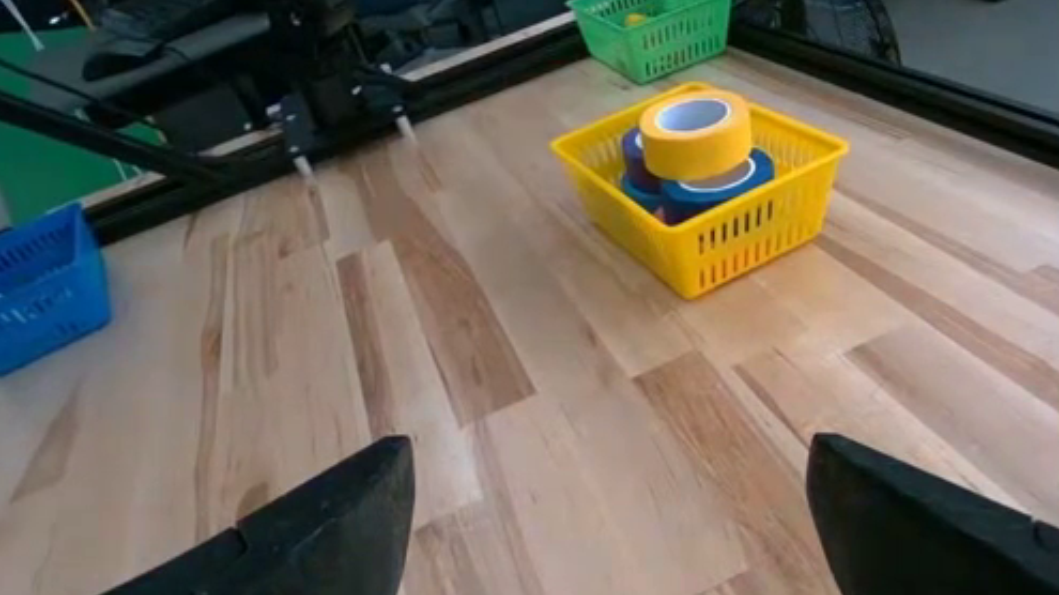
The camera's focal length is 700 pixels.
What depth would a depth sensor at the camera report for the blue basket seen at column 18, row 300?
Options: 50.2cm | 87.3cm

50.2cm

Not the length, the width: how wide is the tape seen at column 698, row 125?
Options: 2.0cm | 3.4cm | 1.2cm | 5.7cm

5.7cm

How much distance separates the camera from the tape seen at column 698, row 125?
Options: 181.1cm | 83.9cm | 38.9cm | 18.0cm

38.9cm

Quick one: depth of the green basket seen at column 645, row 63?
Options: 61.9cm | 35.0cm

61.9cm

